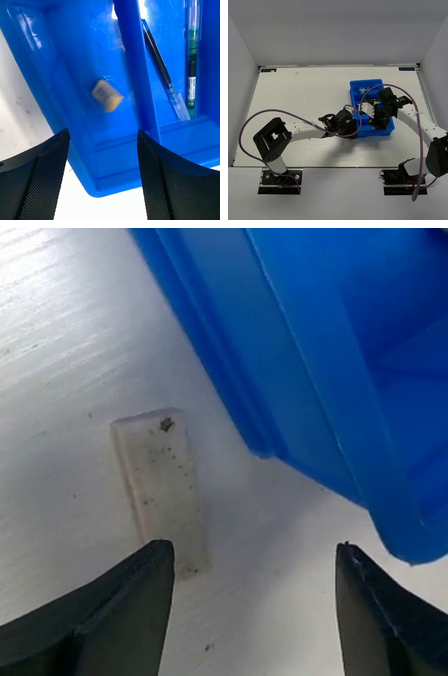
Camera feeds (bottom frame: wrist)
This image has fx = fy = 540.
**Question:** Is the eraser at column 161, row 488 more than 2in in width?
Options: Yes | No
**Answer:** No

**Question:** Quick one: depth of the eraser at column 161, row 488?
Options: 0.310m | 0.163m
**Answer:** 0.163m

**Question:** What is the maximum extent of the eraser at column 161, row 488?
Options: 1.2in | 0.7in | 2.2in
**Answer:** 2.2in

